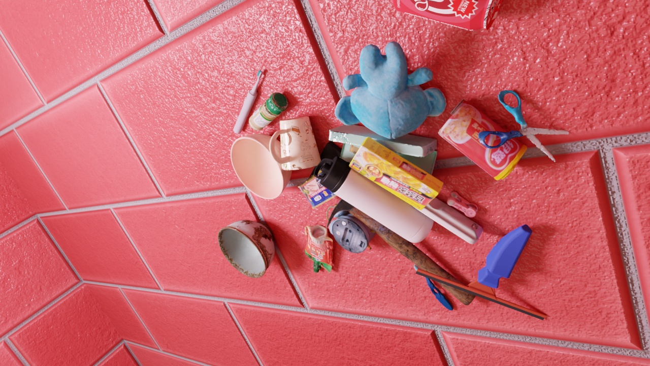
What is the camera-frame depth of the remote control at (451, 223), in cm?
84.3
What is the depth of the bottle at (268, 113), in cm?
97.6
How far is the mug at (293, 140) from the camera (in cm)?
92.6
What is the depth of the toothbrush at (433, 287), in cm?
98.1
